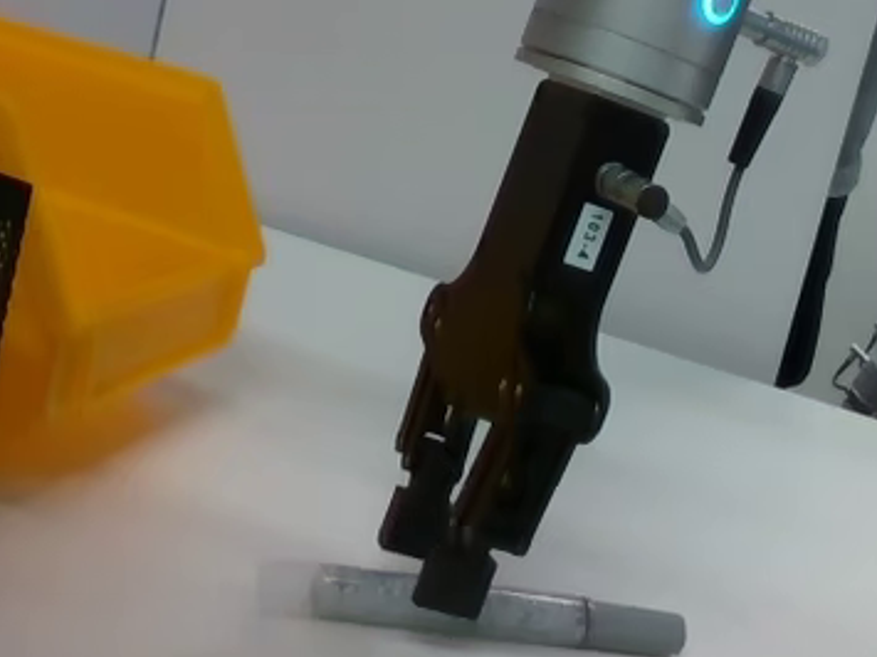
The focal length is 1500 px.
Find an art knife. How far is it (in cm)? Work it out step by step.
Position in the image: (502, 613)
Endpoints: (309, 589), (684, 639)
Apparent size = sqrt((684 - 309)**2 + (639 - 589)**2) = 378 px
Actual size ~ 11.6 cm
Distance = focal length * actual size / apparent size = 1500 * 11.6 / 378 = 46.0 cm
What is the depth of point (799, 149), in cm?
82.3
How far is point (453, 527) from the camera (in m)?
0.415
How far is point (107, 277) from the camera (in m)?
0.565
